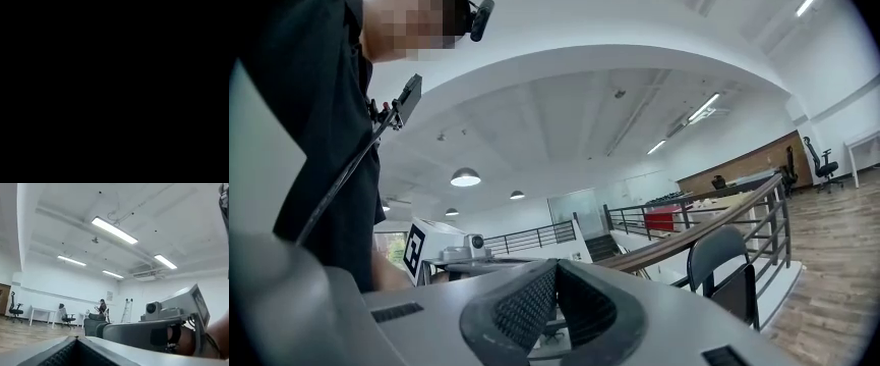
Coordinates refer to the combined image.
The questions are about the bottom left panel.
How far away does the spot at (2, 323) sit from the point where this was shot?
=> 2.63 m.
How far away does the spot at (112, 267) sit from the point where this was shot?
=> 6.24 m.
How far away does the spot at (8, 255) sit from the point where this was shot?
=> 3.80 m.
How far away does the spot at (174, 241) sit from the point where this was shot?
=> 4.16 m.
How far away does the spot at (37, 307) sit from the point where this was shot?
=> 4.51 m.
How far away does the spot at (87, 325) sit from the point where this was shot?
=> 2.25 m.
